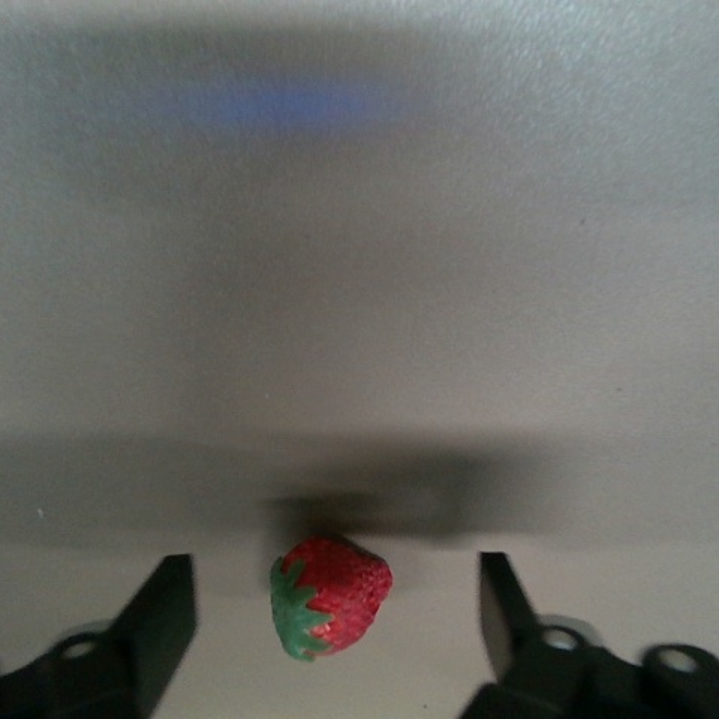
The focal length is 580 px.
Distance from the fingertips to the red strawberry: 6 mm.
